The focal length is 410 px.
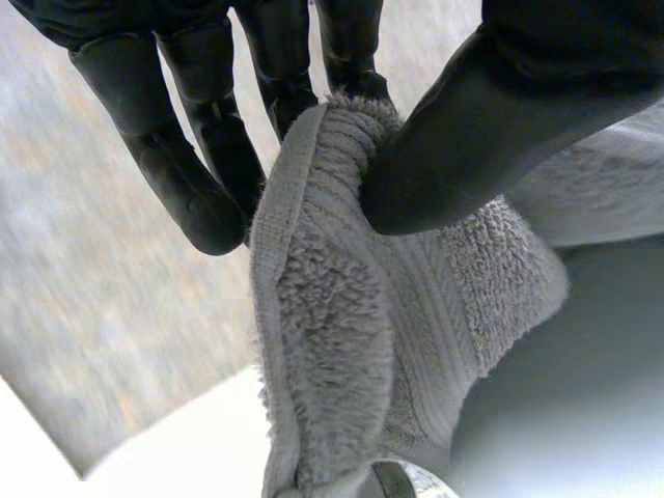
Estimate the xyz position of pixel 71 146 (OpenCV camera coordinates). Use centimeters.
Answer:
(-34.4, -13.9, 53.1)

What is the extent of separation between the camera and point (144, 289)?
0.570m

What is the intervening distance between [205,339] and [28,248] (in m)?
0.260

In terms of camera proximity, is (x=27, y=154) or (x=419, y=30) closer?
(x=27, y=154)

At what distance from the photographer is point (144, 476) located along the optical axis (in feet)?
1.588

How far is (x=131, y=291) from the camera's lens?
565 millimetres

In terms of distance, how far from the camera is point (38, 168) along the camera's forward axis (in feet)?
1.719

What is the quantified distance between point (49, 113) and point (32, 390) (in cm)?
37.0

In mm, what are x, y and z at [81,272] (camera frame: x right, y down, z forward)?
(-341, 27, 548)

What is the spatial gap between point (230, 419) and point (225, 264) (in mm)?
213

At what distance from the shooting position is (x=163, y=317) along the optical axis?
57.9cm

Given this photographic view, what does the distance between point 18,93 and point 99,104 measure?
9.2cm

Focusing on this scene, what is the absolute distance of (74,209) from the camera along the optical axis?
538mm

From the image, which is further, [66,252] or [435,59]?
[435,59]

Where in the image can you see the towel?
[353,341]

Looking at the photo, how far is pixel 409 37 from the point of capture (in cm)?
63.2

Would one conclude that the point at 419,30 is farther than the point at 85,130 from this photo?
Yes

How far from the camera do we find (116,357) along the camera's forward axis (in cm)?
56.9
